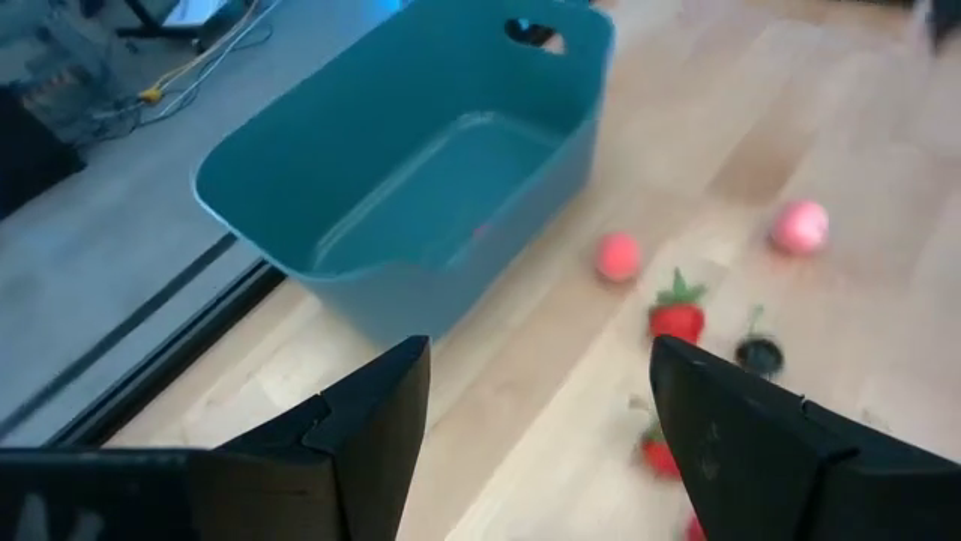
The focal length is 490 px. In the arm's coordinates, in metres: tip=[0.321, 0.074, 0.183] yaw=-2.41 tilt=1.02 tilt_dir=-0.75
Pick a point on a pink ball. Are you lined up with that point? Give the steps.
Pink ball: at (799, 233)
Going straight down, the gripper lands at: (558, 533)
Gap right in the picture ≈ 0.173 m
Gap up in the picture ≈ 0.166 m
Picture right, in the arm's axes = (cos(yaw), sin(yaw)) = (cos(-2.41), sin(-2.41)) = (-0.744, -0.668)
Picture up, in the arm's axes = (-sin(yaw), cos(yaw)) = (0.668, -0.744)
Move = gap right · picture right + gap up · picture up = 0.173 · (-0.744, -0.668) + 0.166 · (0.668, -0.744) = (-0.018, -0.239) m
New position = tip + move = (0.321, 0.074) + (-0.018, -0.239) = (0.303, -0.165) m
Length of the move = √((-0.018)² + (-0.239)²) = 0.240 m
Lined up (within 0.02 m)? 0.240 ≥ 0.02, so no
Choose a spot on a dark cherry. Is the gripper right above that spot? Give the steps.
Dark cherry: at (759, 355)
Going straight down, the gripper lands at: (558, 533)
Gap right in the picture ≈ 0.124 m
Gap up in the picture ≈ 0.084 m
Picture right, in the arm's axes = (cos(yaw), sin(yaw)) = (cos(-2.41), sin(-2.41)) = (-0.744, -0.668)
Picture up, in the arm's axes = (-sin(yaw), cos(yaw)) = (0.668, -0.744)
Move = gap right · picture right + gap up · picture up = 0.124 · (-0.744, -0.668) + 0.084 · (0.668, -0.744) = (-0.036, -0.145) m
New position = tip + move = (0.321, 0.074) + (-0.036, -0.145) = (0.285, -0.071) m
Length of the move = √((-0.036)² + (-0.145)²) = 0.149 m
Lined up (within 0.02 m)? 0.149 ≥ 0.02, so no
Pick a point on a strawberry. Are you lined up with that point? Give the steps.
Strawberry: at (676, 317)
Going straight down, the gripper lands at: (558, 533)
Gap right in the picture ≈ 0.082 m
Gap up in the picture ≈ 0.109 m
Picture right, in the arm's axes = (cos(yaw), sin(yaw)) = (cos(-2.41), sin(-2.41)) = (-0.744, -0.668)
Picture up, in the arm's axes = (-sin(yaw), cos(yaw)) = (0.668, -0.744)
Move = gap right · picture right + gap up · picture up = 0.082 · (-0.744, -0.668) + 0.109 · (0.668, -0.744) = (0.012, -0.136) m
New position = tip + move = (0.321, 0.074) + (0.012, -0.136) = (0.333, -0.062) m
Length of the move = √(0.012² + (-0.136)²) = 0.137 m
Lined up (within 0.02 m)? 0.137 ≥ 0.02, so no
